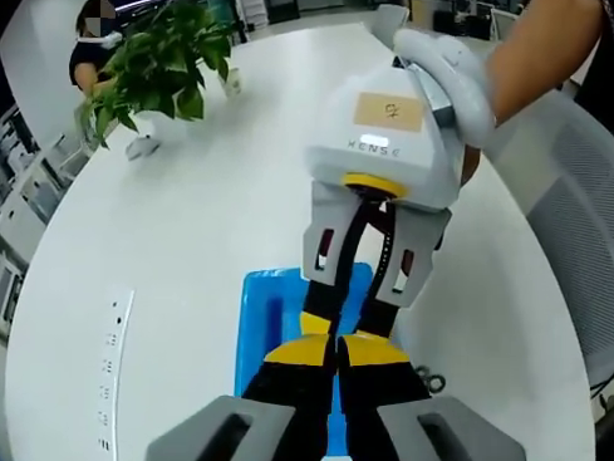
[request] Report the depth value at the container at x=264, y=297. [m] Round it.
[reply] 0.27 m
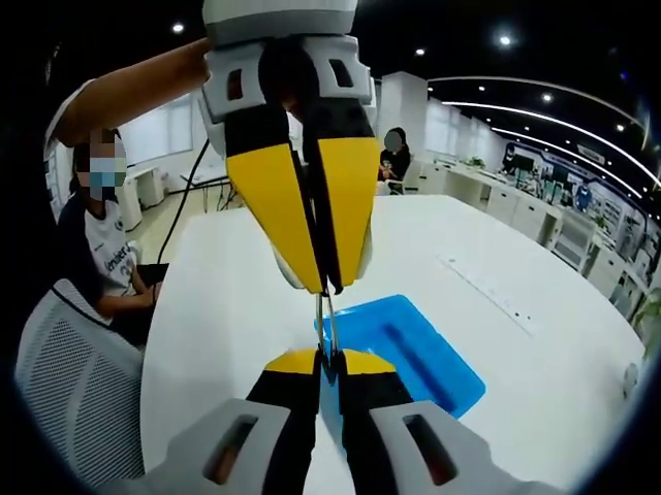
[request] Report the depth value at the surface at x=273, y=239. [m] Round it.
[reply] 0.06 m
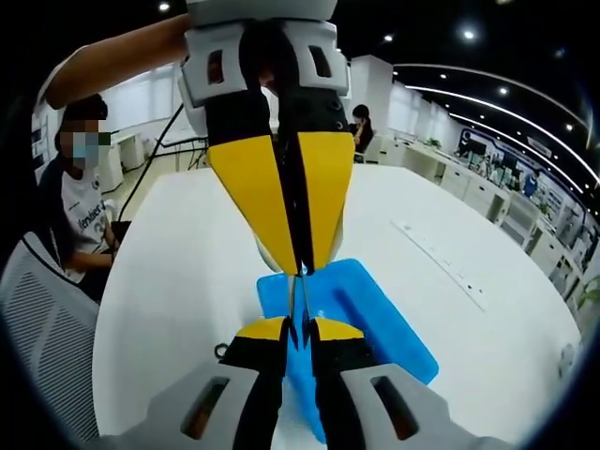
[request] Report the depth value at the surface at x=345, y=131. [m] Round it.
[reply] 0.06 m
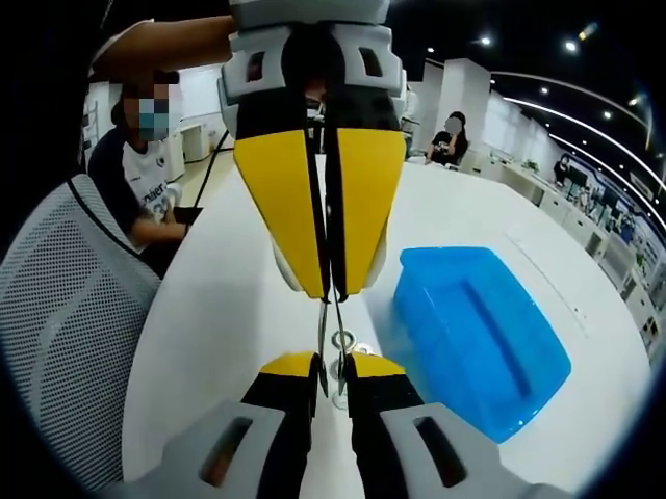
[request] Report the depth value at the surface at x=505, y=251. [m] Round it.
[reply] 0.31 m
